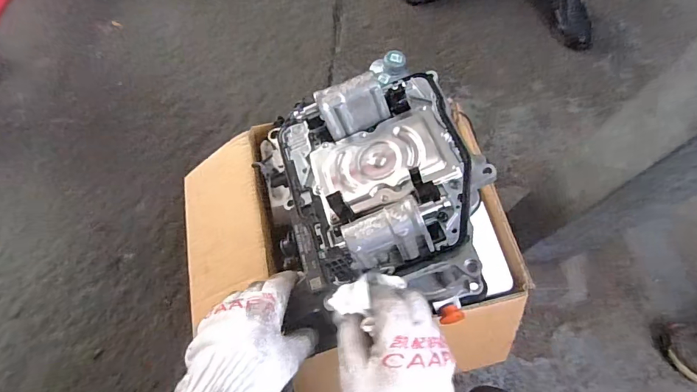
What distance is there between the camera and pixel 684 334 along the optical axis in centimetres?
76.6

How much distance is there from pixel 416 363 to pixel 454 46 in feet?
3.280

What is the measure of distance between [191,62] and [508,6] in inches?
32.91

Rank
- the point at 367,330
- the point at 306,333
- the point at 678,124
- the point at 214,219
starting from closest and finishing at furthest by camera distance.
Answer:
1. the point at 367,330
2. the point at 306,333
3. the point at 678,124
4. the point at 214,219

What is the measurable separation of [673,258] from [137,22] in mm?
1330

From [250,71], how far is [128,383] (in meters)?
0.692

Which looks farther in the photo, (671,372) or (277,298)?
(671,372)

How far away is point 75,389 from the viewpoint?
701 millimetres

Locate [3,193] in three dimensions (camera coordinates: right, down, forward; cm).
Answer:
(-69.7, -0.5, 84.5)

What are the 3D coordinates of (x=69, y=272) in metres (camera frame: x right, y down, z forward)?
(-0.526, 0.144, 0.788)

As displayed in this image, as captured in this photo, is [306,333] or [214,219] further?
[214,219]

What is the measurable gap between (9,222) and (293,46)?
712mm

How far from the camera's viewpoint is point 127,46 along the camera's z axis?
101.4cm

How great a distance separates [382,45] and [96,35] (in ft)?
2.334

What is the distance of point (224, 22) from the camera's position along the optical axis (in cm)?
105.7

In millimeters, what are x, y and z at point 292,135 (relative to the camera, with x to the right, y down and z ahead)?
(-63, -69, 474)

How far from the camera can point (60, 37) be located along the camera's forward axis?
3.318 ft

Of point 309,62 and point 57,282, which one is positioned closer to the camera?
point 57,282

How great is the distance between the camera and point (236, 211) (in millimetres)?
544

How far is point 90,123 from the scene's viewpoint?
35.35 inches

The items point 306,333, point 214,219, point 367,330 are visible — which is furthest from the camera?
point 214,219

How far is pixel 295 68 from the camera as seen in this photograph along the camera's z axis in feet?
3.331

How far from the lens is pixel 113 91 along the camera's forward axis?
941 mm
